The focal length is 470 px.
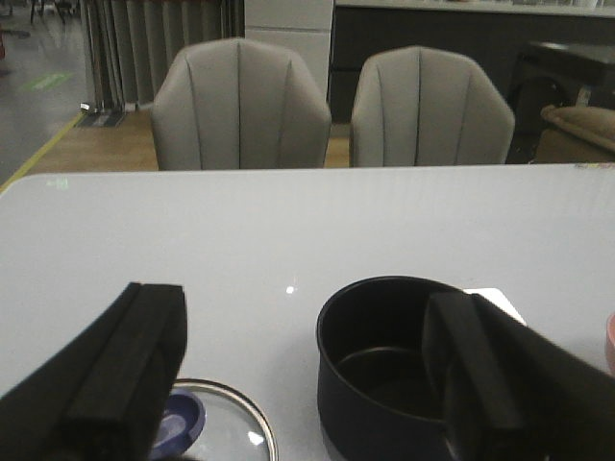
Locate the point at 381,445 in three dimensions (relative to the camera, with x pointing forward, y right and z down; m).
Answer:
(0.340, 0.052, 0.169)

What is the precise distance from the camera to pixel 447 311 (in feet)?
0.32

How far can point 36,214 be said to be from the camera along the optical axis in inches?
28.24

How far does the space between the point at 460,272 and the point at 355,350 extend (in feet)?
0.78

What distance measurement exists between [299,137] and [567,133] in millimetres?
1035

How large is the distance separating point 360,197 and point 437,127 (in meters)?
0.66

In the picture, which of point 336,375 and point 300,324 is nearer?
point 336,375

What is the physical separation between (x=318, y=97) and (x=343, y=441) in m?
1.03

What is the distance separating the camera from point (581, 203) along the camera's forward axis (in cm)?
86.1

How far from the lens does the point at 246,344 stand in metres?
0.49

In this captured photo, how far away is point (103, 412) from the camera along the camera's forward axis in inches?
2.76

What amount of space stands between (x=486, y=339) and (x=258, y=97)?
50.84 inches

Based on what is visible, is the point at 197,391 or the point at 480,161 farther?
the point at 480,161

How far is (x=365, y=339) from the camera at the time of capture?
1.565ft

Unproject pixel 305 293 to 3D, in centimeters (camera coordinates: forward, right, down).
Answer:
(57.6, -0.4, 10.3)

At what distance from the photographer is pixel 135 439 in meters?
0.08

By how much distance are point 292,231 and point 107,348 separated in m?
0.63

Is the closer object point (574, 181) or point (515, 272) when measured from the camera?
point (515, 272)

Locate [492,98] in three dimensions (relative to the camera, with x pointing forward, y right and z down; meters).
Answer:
(1.318, 0.512, -0.307)

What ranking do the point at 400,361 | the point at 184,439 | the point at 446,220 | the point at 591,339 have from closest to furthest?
the point at 184,439
the point at 400,361
the point at 591,339
the point at 446,220

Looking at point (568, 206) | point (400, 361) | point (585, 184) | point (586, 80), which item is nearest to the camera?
point (400, 361)

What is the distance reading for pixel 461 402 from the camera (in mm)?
85

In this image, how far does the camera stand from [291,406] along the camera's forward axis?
0.42 meters
